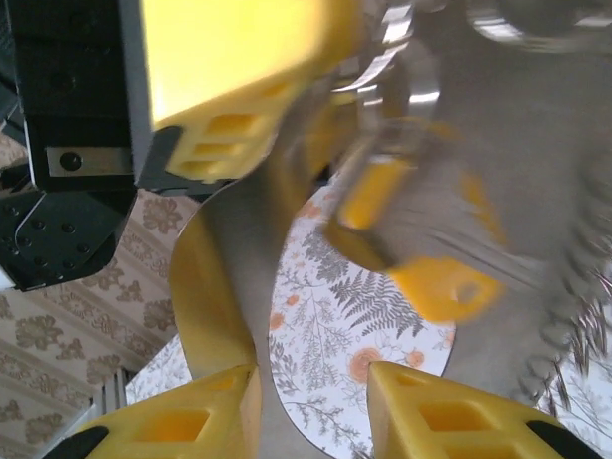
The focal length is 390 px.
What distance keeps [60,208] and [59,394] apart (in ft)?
2.202

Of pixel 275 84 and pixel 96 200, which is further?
pixel 96 200

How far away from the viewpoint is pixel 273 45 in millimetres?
63

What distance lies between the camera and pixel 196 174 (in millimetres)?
98

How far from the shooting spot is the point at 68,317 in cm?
66.6

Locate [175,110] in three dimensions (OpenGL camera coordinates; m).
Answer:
(-0.023, 0.021, -0.070)

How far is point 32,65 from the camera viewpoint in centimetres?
10.9

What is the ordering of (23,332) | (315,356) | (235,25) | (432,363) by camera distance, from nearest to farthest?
(235,25)
(432,363)
(315,356)
(23,332)

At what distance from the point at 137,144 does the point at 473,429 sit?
0.090m

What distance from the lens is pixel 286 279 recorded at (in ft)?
2.024

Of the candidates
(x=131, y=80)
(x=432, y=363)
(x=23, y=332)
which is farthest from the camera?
(x=23, y=332)

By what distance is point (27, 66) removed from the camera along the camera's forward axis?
0.355 ft

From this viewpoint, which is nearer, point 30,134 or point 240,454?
point 240,454

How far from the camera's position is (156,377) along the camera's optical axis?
2.111 ft

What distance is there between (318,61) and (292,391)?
1.486ft

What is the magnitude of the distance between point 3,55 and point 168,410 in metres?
0.173

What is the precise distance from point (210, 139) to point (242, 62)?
21mm

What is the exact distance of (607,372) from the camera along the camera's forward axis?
0.293 metres

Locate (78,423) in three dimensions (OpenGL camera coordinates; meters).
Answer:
(-0.406, -0.346, -0.688)

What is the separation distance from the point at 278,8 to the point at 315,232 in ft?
1.951

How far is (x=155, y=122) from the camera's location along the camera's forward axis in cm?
7.2

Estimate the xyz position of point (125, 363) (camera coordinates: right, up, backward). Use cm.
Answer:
(-34.3, -25.4, -73.5)

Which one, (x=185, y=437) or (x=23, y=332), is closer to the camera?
(x=185, y=437)
